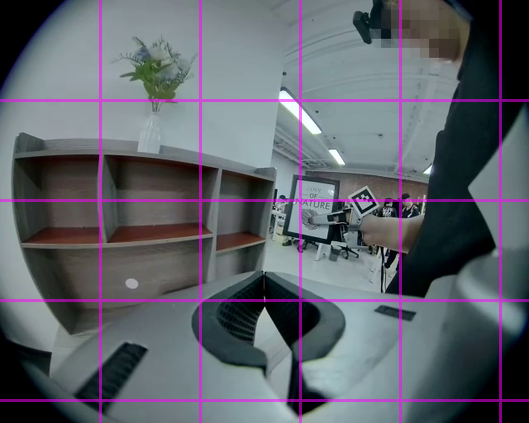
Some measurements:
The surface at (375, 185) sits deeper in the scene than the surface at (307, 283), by 361.5 centimeters.
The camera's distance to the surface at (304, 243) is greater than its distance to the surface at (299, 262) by 65.7 centimeters.
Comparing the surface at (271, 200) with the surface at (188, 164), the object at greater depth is the surface at (271, 200).
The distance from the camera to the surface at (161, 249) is 36.2 centimeters.
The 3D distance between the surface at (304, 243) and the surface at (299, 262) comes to 74.3 centimeters.
